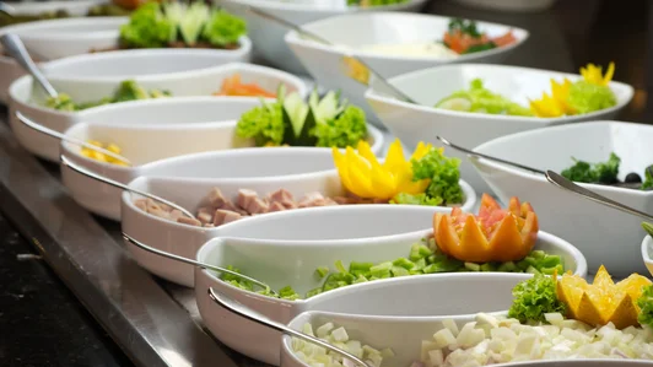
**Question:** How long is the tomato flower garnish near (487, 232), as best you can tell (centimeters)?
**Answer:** It comes to about 7.7 cm.

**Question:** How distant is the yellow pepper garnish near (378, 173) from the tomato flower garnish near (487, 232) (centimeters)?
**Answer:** Roughly 18.4 cm in a straight line.

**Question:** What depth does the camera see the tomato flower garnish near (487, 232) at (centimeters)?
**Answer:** Looks like 131.5 cm.

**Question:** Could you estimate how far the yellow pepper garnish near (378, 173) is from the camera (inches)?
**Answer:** The depth is 58.0 in.

